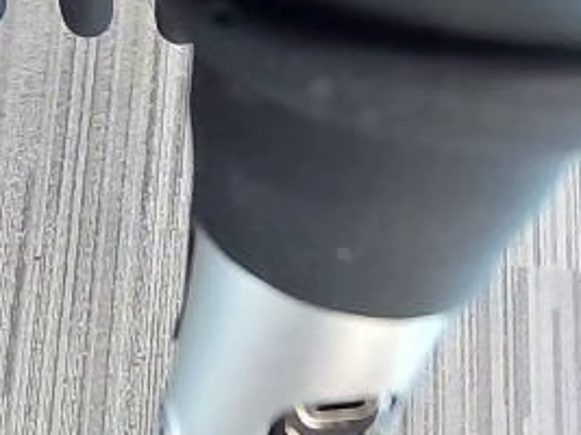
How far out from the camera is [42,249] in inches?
24.65

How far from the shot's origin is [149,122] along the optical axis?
0.716 meters

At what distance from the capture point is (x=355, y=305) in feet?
0.197

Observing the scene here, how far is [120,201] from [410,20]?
67.1 centimetres

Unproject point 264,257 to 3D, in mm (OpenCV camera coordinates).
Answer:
(-2, 3, 58)

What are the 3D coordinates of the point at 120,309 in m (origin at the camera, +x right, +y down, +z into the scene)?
(-0.179, 0.098, 0.692)

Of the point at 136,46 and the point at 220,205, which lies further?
the point at 136,46

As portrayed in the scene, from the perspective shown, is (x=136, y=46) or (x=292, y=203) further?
(x=136, y=46)

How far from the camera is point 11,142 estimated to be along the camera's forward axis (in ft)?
1.972

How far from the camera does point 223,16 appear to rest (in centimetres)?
4.7

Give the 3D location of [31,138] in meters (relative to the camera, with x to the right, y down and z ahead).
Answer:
(-0.253, -0.077, 0.615)

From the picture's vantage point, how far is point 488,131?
4.9 cm

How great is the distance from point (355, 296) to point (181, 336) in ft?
0.064

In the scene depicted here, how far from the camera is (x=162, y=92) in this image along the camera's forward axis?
728 millimetres

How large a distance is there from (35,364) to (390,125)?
64.6 centimetres

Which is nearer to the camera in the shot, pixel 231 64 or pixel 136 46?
pixel 231 64

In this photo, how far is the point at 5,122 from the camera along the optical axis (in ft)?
1.953

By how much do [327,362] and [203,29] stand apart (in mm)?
31

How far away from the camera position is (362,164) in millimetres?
50
